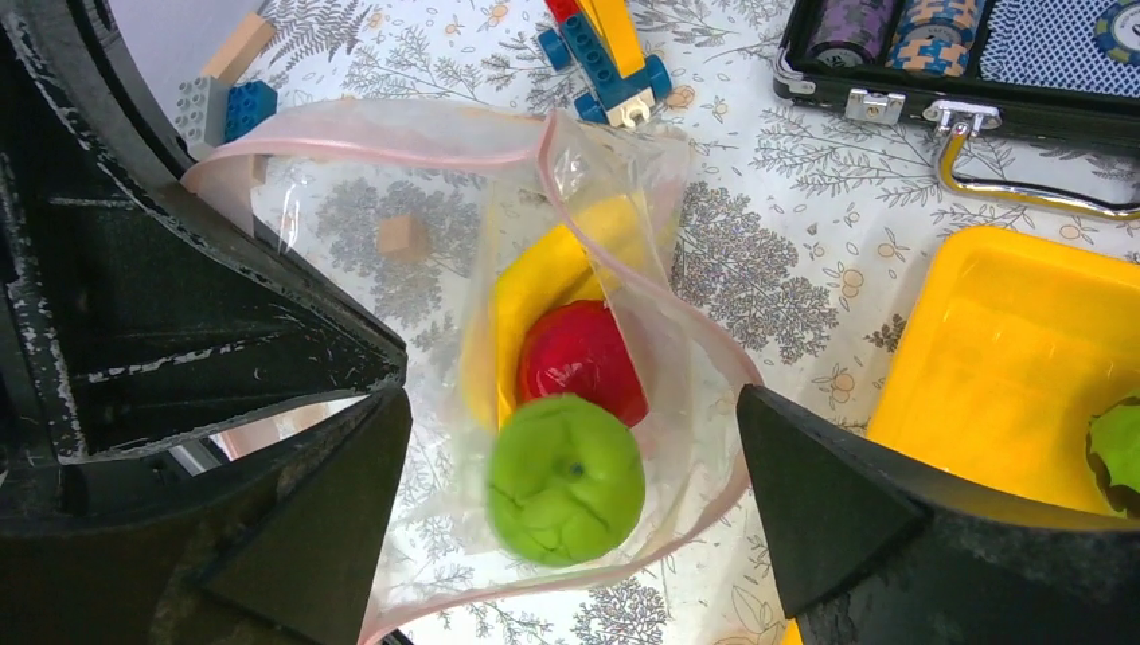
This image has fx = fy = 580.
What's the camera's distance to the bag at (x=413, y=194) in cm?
43.3
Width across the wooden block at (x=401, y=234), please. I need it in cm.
3.3
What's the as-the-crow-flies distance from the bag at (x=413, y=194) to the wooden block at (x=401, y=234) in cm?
5.2
